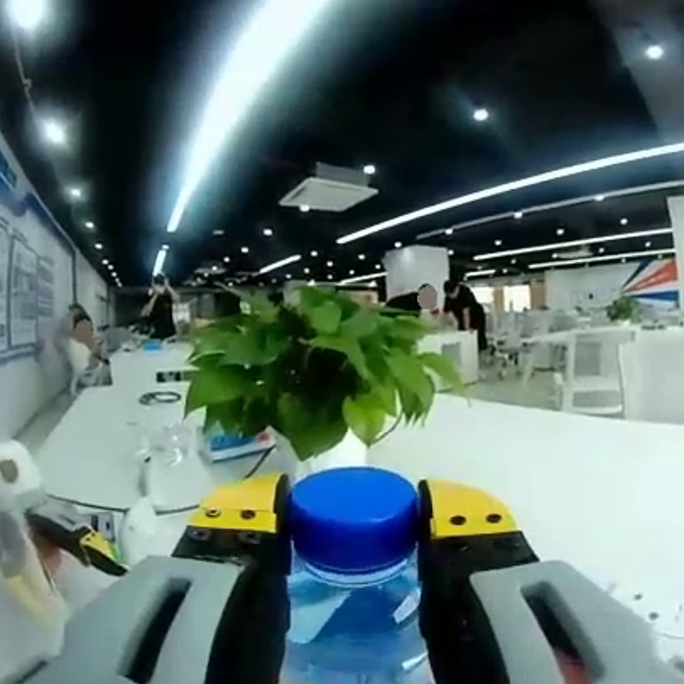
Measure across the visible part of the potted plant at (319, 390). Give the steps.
Real size ≈ 21.7 cm
Endpoints: (299, 457), (348, 297)
Apparent size = √((348 - 299)² + (457 - 297)²) = 167 px
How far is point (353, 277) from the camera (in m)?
5.700
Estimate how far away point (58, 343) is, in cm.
341.8
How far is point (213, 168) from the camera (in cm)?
342.7
